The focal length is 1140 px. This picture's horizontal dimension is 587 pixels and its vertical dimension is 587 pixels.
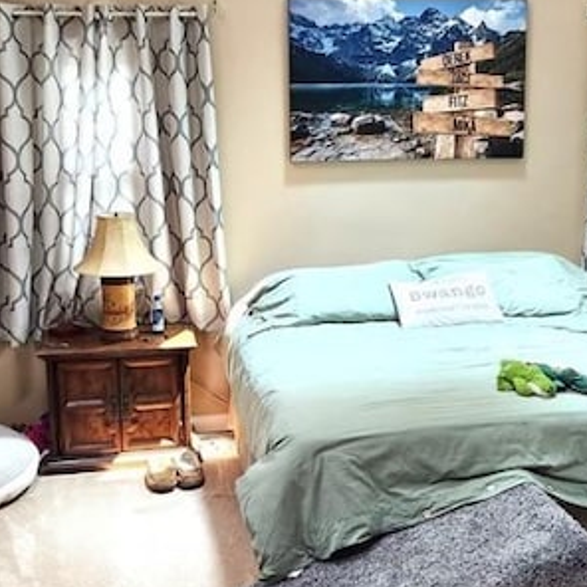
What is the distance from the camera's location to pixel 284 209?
18.0 feet

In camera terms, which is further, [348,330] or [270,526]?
[348,330]

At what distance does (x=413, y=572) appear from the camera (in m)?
3.21

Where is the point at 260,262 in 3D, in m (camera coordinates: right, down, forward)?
(-0.16, -0.15, 5.53)

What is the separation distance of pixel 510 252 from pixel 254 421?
6.40ft

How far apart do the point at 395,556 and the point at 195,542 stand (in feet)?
3.90

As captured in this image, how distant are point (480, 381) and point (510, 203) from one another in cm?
185

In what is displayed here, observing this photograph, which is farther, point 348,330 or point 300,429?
point 348,330

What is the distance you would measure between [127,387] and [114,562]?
1.08 m

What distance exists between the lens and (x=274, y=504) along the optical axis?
139 inches

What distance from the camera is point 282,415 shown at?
3.82 m

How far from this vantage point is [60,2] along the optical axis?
16.9ft

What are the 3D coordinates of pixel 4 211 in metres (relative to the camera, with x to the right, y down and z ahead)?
(-1.28, -0.37, 5.13)

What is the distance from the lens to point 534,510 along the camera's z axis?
3255 mm

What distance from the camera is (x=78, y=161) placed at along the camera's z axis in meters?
5.19

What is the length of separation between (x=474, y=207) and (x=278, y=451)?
2.40m

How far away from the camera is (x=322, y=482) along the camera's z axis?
11.6 feet

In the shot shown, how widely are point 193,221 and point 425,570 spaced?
253 cm

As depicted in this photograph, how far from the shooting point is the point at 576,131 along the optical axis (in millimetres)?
5622

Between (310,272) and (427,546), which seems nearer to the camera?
(427,546)

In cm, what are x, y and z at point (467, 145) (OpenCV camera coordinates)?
(85, -73, 553)
